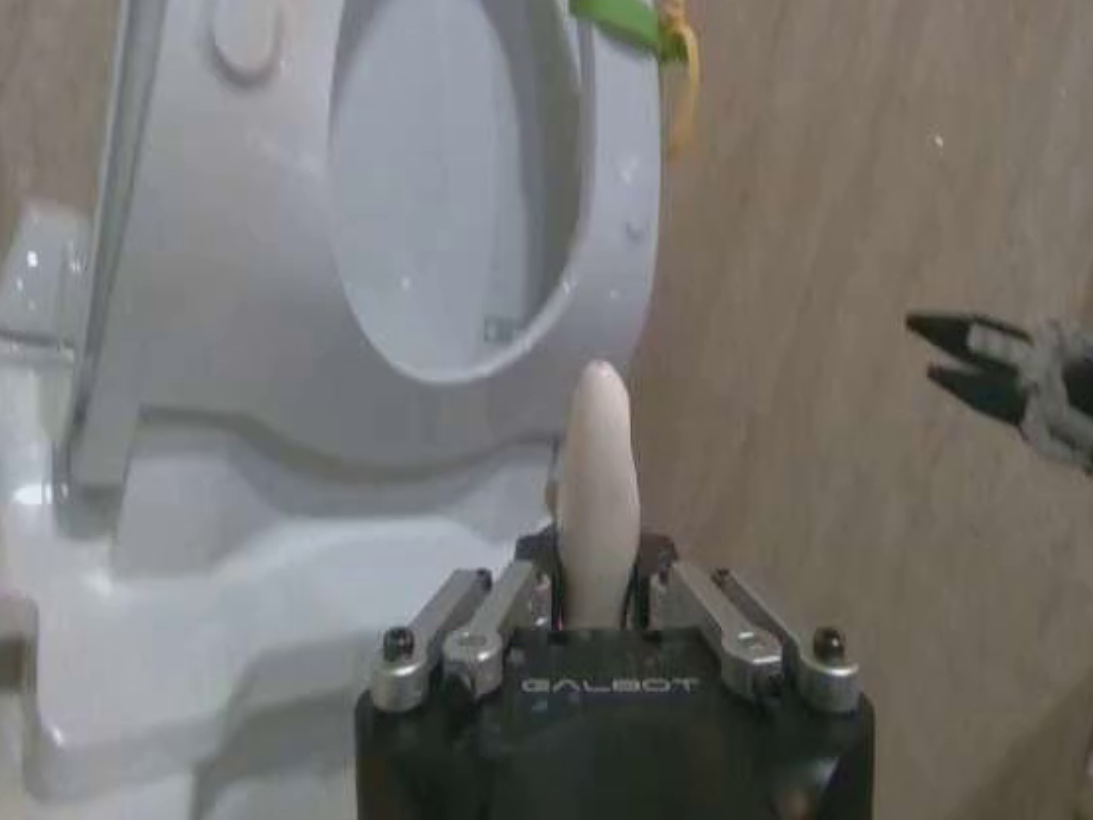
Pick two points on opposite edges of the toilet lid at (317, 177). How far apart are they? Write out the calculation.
Actual size ≈ 35.9 cm
Edge pixels: (107, 177), (657, 177)
Apparent size = 657 − 107 = 550 px
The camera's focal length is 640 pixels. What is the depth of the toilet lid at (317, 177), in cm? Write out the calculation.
Depth = focal length × actual size ÷ apparent size = 640 × 35.9 ÷ 550 = 41.8 cm
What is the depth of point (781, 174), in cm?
76.4
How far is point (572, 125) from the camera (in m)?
0.49
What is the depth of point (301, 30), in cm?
32.4
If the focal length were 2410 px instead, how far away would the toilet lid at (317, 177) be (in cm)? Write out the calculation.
Depth = focal length × actual size ÷ apparent size = 2410 × 35.9 ÷ 550 = 157.3 cm
